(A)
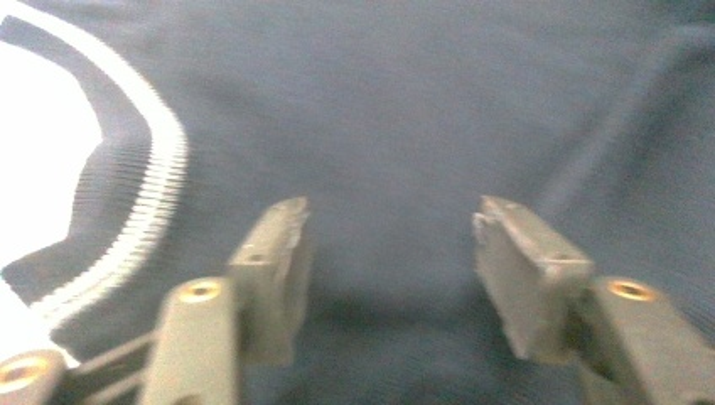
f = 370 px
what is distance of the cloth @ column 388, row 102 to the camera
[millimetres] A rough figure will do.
184 millimetres.

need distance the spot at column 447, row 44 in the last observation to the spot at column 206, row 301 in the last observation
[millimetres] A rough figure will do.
189 millimetres.

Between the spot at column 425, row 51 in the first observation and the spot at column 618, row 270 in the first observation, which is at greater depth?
The spot at column 425, row 51 in the first observation.

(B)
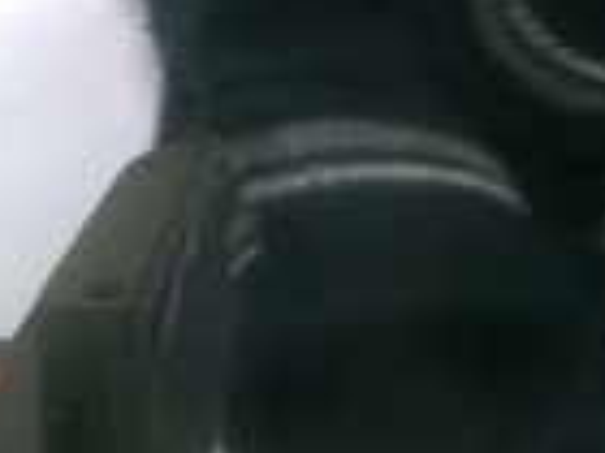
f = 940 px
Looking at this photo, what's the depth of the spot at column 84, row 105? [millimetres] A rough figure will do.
196 millimetres.

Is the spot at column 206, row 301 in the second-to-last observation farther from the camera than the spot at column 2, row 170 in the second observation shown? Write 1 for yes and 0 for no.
0

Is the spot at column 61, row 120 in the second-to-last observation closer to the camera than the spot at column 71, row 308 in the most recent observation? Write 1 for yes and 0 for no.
0

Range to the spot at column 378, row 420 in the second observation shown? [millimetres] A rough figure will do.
139 millimetres.

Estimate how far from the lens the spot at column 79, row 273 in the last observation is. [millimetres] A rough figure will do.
79 millimetres.

